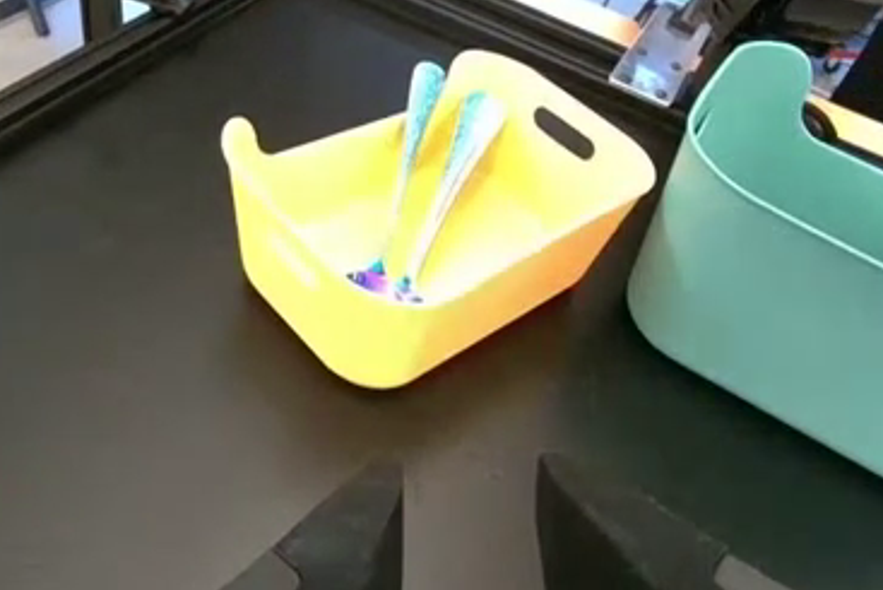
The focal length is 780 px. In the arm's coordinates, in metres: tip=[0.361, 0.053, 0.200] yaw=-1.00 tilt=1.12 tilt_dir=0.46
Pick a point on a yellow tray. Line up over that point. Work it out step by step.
Yellow tray: at (424, 232)
Where the gripper would land: below the picture
Offset right in the picture ≈ 0.042 m
Offset up in the picture ≈ 0.273 m
Picture right, in the arm's axes = (cos(yaw), sin(yaw)) = (cos(-1.00), sin(-1.00)) = (0.540, -0.841)
Picture up, in the arm's axes = (-sin(yaw), cos(yaw)) = (0.841, 0.540)
Move = offset right * picture right + offset up * picture up = 0.042 * (0.540, -0.841) + 0.273 * (0.841, 0.540) = (0.252, 0.112) m
Goal = tip + move = (0.361, 0.053) + (0.252, 0.112) = (0.613, 0.165) m
Length of the move = sqrt(0.252^2 + 0.112^2) = 0.276 m
Already lined up (within 0.02 m)? 0.276 >= 0.02, so no
